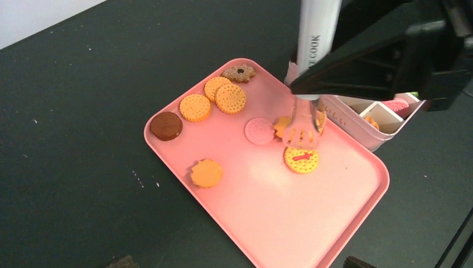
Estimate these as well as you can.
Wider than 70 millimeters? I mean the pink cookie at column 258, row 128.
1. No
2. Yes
1
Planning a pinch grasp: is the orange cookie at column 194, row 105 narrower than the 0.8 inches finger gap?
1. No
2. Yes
1
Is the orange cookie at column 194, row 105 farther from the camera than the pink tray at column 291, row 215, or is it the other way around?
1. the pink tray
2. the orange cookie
2
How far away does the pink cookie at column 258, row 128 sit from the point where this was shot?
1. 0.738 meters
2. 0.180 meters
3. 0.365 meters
3
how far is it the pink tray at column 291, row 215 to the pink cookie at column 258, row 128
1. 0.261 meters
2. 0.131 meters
2
